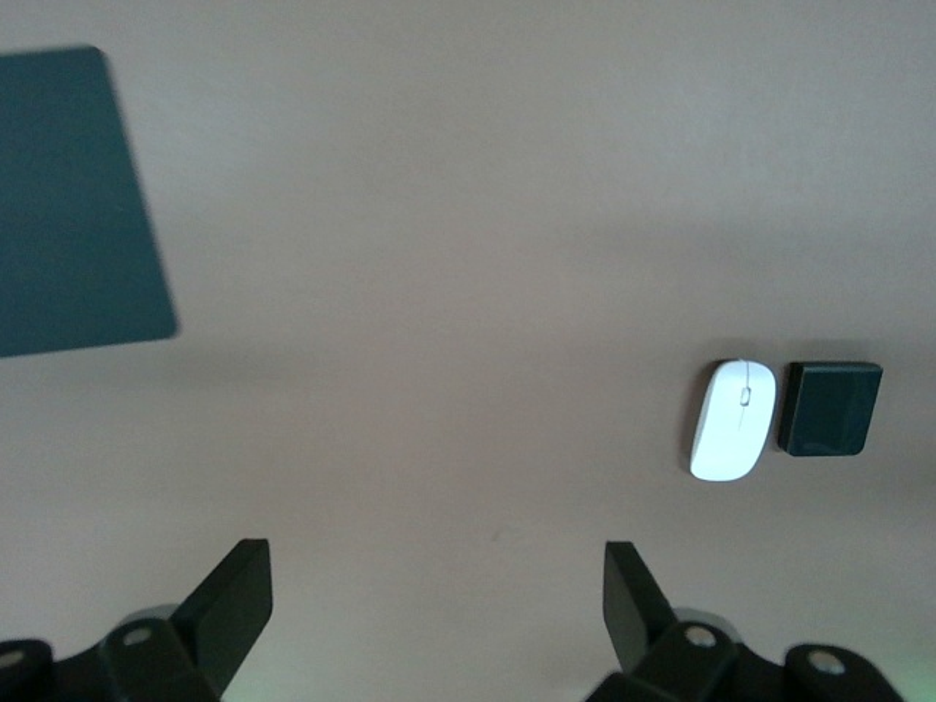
fingertips to the mouse at (739,402) - 381 mm
